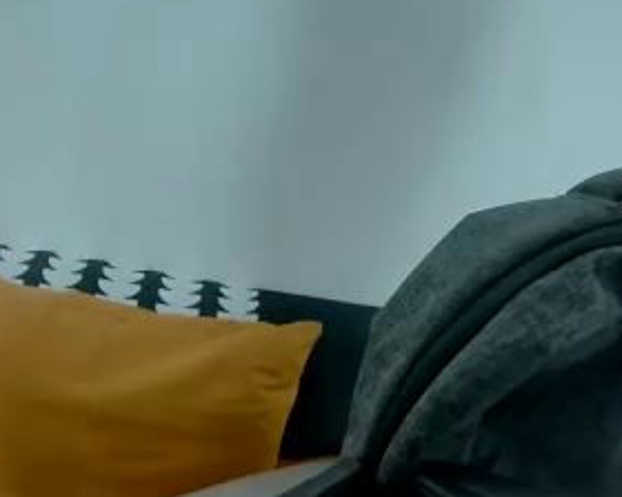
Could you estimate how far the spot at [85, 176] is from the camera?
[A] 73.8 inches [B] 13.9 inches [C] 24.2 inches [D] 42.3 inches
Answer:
B
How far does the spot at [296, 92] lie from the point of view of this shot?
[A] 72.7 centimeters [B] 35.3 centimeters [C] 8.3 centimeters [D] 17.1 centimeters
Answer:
B
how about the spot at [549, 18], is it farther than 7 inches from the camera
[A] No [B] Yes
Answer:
B
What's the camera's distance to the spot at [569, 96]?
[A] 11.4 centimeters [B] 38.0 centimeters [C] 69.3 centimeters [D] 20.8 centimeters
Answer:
B
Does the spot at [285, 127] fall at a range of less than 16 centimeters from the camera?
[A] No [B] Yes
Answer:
A
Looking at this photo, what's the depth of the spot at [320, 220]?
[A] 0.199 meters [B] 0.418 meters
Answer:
B
